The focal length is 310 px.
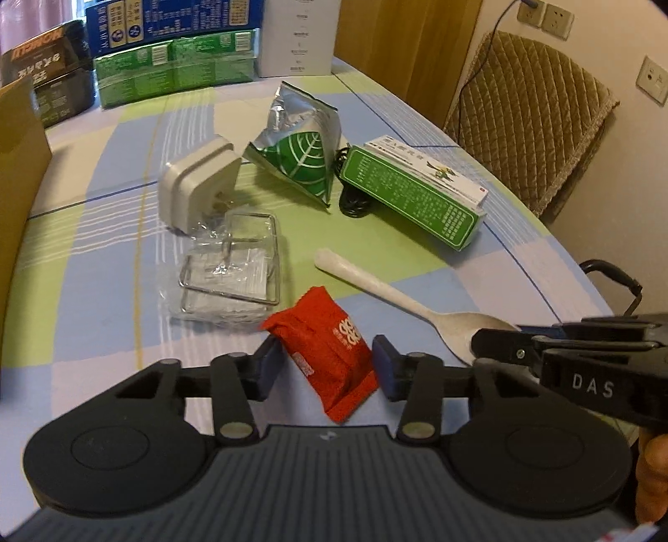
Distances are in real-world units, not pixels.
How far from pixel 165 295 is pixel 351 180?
6.56 inches

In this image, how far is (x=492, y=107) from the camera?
0.677 m

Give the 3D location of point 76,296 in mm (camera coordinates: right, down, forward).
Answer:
(-182, 23, 170)

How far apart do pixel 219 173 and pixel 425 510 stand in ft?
0.691

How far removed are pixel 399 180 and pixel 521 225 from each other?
0.165m

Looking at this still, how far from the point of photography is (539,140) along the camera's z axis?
583 millimetres

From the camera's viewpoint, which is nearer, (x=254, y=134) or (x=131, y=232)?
(x=131, y=232)

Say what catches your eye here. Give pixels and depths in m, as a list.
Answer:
- white plug (200,183): 0.184 m
- foil pouch (299,150): 0.248 m
- red packet (324,352): 0.141 m

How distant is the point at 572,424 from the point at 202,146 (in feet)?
0.774

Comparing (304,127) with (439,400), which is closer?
(439,400)

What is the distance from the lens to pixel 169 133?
31.9 cm

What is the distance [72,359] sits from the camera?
141mm

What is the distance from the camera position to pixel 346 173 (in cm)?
24.8

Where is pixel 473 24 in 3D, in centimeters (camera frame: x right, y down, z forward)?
(44.6, -73.9, 65.8)

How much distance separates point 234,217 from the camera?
19.8 centimetres

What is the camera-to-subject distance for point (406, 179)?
0.220 meters

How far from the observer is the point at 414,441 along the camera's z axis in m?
0.057

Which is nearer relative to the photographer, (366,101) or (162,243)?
(162,243)
